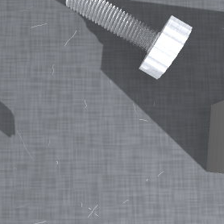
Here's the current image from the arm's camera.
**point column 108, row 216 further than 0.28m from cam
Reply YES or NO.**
NO

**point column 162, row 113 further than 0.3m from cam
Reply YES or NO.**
NO

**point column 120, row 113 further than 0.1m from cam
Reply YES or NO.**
YES

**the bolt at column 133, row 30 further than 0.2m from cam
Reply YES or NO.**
NO

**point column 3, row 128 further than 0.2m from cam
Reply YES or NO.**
NO

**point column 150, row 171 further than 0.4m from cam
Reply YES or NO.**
NO

